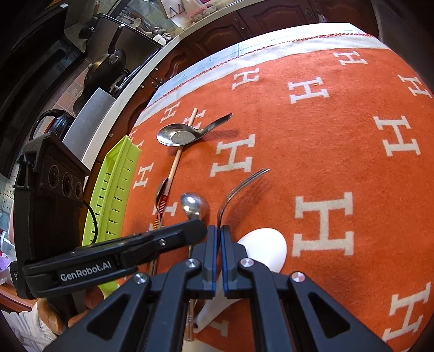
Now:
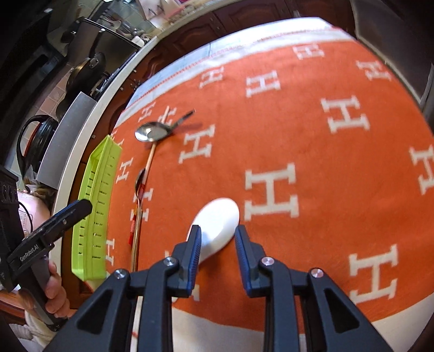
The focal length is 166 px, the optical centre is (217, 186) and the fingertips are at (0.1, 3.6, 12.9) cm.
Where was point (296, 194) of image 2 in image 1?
[352, 230]
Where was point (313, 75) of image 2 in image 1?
[361, 85]
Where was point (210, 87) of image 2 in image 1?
[245, 88]
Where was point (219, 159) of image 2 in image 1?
[262, 177]
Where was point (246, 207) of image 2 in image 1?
[295, 241]
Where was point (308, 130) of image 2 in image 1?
[365, 150]
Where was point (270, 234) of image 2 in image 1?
[320, 274]
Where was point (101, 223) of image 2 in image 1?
[114, 233]
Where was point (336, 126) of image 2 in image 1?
[391, 149]
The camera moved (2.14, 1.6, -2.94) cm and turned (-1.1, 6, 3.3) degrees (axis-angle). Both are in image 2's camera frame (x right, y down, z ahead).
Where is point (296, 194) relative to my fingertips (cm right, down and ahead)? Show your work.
Same point in image 1: (352, 230)
Lens distortion: too large to triangulate
Depth by eye ≈ 12.1 cm
Right of the camera ≈ 6.3 cm
Down from the camera ≈ 0.7 cm
From the fingertips = (right, down, depth) − fingertips = (6.3, 0.7, 12.1) − (0.1, 3.6, 12.9) = (6.2, -2.9, -0.8) cm
Between the fingers? no
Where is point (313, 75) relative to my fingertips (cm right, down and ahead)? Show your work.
Same point in image 1: (361, 85)
Lens distortion: too large to triangulate
Depth by eye ≈ 14.7 cm
Right of the camera ≈ 12.1 cm
Down from the camera ≈ -14.0 cm
From the fingertips = (right, down, depth) − fingertips = (12.1, -14.0, 14.7) − (0.1, 3.6, 12.9) = (12.0, -17.6, 1.8) cm
Between the fingers? no
